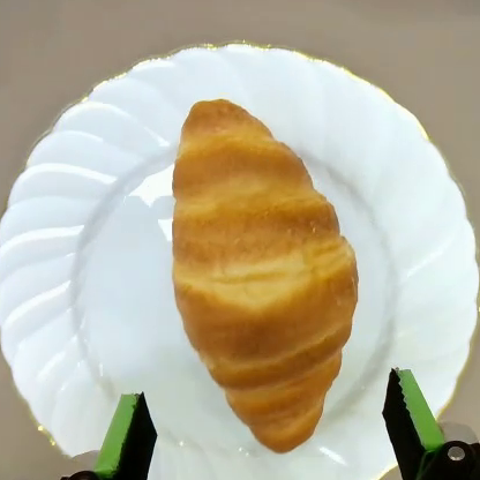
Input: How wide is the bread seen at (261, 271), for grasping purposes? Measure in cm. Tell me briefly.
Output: Around 6.8 cm across.
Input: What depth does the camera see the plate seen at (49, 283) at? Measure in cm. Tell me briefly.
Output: About 17.9 cm.
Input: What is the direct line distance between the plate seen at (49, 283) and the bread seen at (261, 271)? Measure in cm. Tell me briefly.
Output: Somewhere around 10.2 cm.
